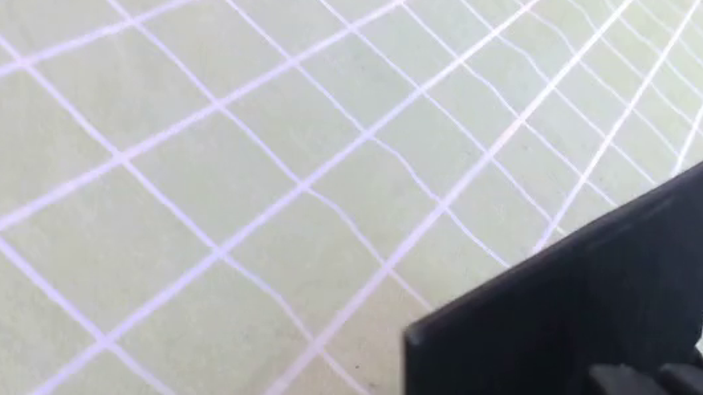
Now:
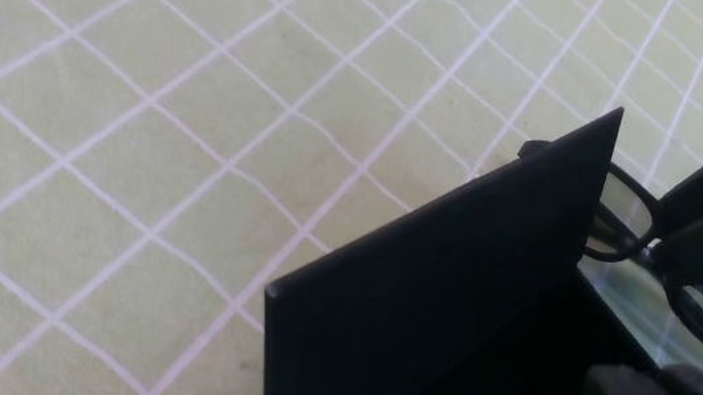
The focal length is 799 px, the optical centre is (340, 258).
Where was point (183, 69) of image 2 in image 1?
[253, 77]
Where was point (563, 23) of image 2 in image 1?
[622, 86]
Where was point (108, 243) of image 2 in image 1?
[171, 257]
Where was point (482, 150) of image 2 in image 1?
[561, 201]
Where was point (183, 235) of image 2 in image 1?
[256, 257]
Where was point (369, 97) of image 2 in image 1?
[445, 132]
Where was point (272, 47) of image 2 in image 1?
[345, 67]
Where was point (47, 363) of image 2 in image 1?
out of view
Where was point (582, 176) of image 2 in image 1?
moved
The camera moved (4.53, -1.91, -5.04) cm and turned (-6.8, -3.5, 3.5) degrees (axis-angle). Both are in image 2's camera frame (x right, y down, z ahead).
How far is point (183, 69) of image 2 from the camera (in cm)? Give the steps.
Same point in image 1: (253, 77)
Lens distortion: small
Corrected for the turn = (253, 77) rotated by (6.8, 3.5, -3.5) degrees = (286, -20)
Disparity in x = 286 - 183 = 103 px
Pixels from centre = 286 - 340 = -54 px
Depth = (focal length * move right - pixels from centre * move ahead) / disparity = (799 * 4.53 - (-54) * (-5.04)) / 103 = (3619.47 - 272.16) / 103 = 3347.31 / 103 = 32.5 cm
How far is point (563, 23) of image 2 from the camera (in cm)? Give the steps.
Same point in image 1: (622, 86)
Lens distortion: small
Corrected for the turn = (622, 86) rotated by (6.8, 3.5, -3.5) degrees = (675, -42)
Disparity in x = 675 - 563 = 112 px
Pixels from centre = 675 - 340 = 335 px
Depth = (focal length * move right - pixels from centre * move ahead) / disparity = (799 * 4.53 - 335 * (-5.04)) / 112 = (3619.47 - (-1688.4)) / 112 = 5307.87 / 112 = 47.4 cm
